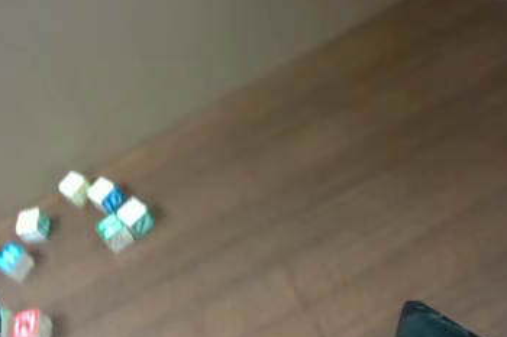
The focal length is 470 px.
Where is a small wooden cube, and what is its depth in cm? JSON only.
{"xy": [32, 326], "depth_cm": 50.4}
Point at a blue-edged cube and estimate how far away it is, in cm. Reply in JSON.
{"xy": [106, 195], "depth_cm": 60.1}
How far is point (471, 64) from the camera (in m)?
0.601
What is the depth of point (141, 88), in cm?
64.1
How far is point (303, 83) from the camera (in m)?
0.676
